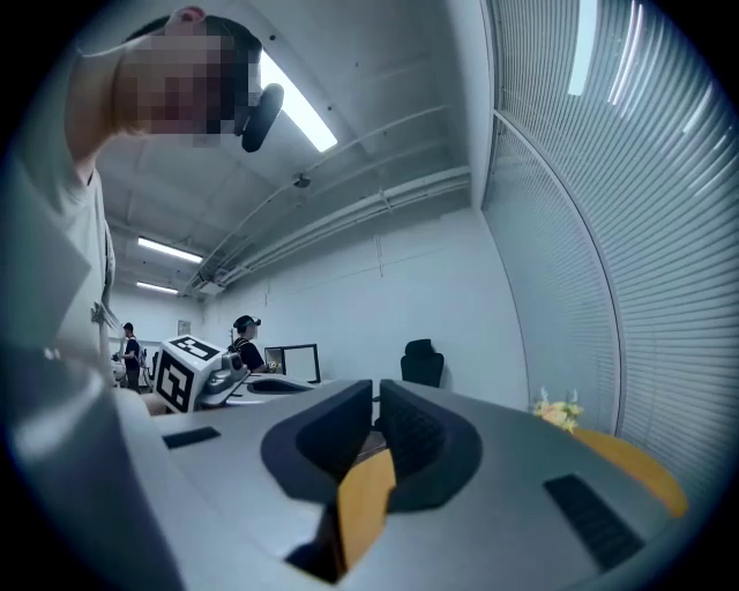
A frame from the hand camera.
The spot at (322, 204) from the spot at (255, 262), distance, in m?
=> Roughly 1.61 m in a straight line.
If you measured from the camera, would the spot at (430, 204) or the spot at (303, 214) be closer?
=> Pretty sure it's the spot at (430, 204).
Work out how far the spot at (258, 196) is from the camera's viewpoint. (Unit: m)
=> Roughly 2.49 m from the viewpoint.
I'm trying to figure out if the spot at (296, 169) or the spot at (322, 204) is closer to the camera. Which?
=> Closer: the spot at (296, 169)
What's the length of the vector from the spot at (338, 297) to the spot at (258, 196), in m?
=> Close to 2.32 m.
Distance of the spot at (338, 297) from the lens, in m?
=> Maybe 2.48 m.
